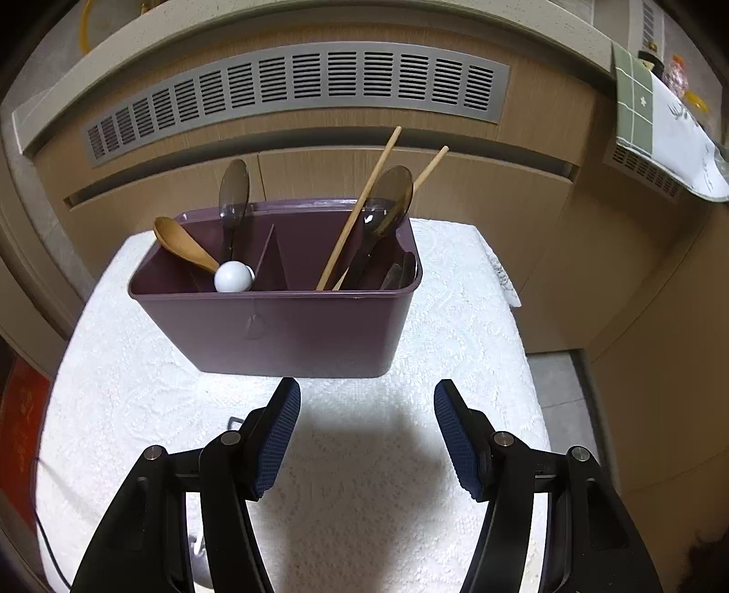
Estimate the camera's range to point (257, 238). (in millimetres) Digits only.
190
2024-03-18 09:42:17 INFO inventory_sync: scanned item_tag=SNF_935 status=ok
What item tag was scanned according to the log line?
The scanned item tag was SNF_935.
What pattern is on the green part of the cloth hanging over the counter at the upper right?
It has a grid of thin pale lines on green.
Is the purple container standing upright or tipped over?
The purple container is standing upright.
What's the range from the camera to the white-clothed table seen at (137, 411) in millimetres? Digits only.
182
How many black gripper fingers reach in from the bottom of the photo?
Two fingers
